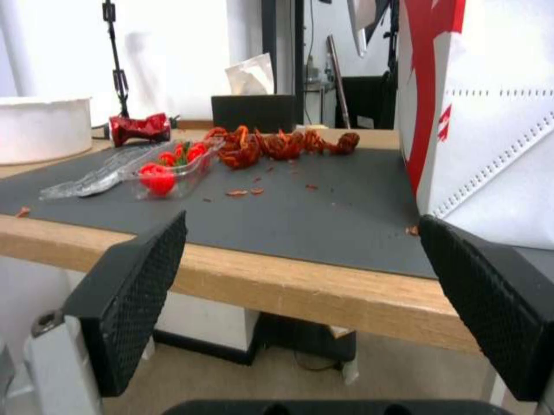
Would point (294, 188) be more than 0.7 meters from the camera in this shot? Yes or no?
No
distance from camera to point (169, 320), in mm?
1265
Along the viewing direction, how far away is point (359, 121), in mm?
2725
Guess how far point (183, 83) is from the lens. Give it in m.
0.907
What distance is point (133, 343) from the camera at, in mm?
83
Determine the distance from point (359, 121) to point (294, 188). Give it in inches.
99.4
